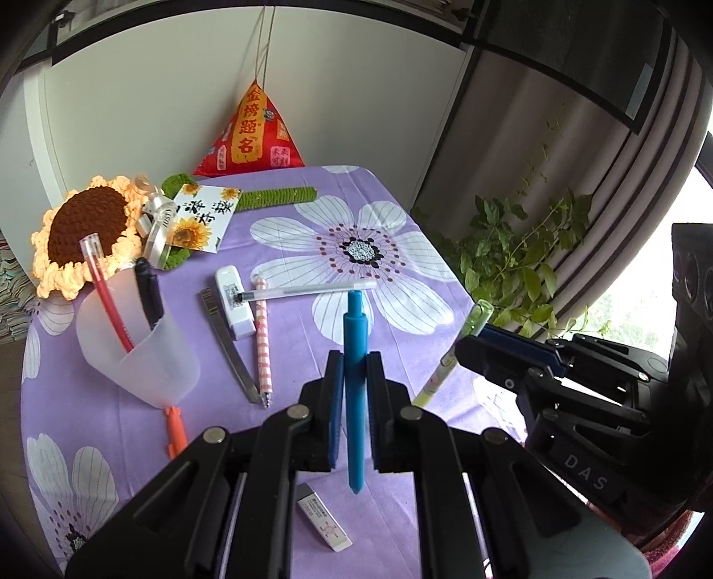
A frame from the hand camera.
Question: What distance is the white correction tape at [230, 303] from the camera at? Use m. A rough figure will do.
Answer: 0.23 meters.

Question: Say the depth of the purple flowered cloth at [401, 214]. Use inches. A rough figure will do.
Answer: 16 inches.

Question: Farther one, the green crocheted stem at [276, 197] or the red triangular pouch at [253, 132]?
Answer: The red triangular pouch.

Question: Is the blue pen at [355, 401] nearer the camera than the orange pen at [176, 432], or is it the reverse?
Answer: The blue pen.

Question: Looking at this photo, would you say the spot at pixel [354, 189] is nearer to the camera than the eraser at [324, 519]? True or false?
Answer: False.

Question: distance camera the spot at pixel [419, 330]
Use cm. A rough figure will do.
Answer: 28 centimeters.

